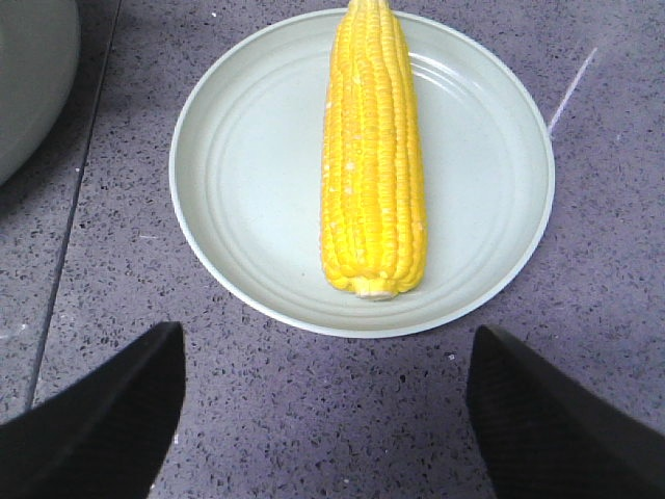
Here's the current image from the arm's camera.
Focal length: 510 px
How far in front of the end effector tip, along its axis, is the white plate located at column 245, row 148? 18.4 cm
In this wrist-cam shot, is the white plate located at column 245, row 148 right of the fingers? nope
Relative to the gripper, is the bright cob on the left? nope
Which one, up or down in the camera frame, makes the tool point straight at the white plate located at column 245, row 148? up
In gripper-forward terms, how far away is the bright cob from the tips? 12.1 cm
